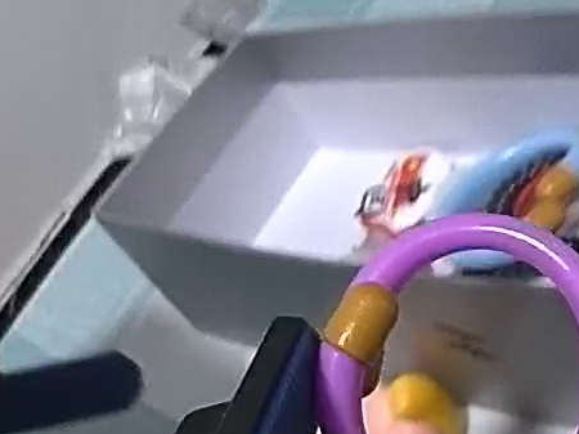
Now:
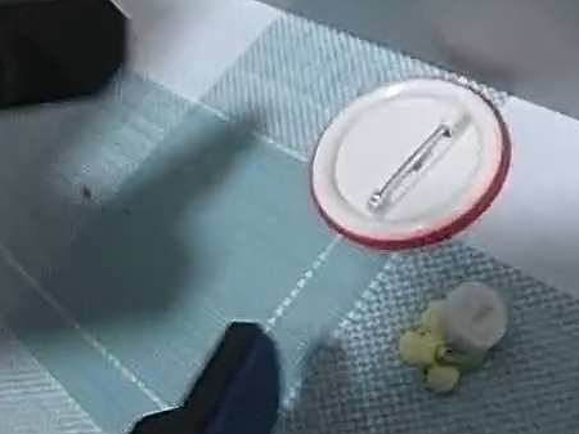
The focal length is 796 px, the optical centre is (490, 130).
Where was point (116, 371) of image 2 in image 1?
out of view
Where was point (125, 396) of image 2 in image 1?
out of view
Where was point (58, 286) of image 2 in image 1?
out of view
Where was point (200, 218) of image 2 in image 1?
out of view
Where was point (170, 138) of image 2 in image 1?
out of view
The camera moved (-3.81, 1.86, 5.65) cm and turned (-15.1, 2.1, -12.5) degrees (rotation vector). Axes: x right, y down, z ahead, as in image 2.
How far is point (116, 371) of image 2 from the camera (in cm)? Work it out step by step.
Match in image 1: out of view, so can't triangulate
Depth by eye ≈ 14.5 cm
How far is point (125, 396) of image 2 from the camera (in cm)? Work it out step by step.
Match in image 1: out of view, so can't triangulate
Depth by eye ≈ 14.1 cm
